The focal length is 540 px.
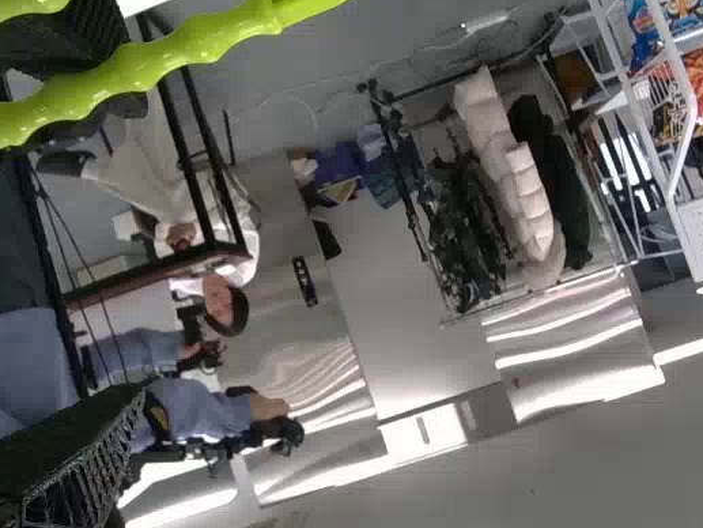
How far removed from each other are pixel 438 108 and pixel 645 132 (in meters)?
2.581

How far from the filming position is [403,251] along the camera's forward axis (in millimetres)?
4632

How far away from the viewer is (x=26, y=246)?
1099mm

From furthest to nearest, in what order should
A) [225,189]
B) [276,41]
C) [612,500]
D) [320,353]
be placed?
[320,353]
[612,500]
[276,41]
[225,189]

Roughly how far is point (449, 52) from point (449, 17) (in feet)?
1.208

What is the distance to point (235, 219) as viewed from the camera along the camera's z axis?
6.571ft

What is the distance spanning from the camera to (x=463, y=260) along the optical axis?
3143 millimetres

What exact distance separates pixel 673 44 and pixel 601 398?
3054 millimetres

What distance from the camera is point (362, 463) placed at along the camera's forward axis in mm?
3867

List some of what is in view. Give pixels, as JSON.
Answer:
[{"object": "handles", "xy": [155, 59]}]

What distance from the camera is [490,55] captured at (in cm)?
331.2

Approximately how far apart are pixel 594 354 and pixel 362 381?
5.257 feet

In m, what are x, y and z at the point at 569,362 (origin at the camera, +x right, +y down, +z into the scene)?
(1.473, 0.668, 3.604)

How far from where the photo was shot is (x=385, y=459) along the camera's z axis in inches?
151.62

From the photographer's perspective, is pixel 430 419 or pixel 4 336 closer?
pixel 4 336

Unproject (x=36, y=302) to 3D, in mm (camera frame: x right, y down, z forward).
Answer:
(-643, 79, 1090)

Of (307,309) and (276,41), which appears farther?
(307,309)

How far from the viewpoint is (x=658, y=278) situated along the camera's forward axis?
7285mm
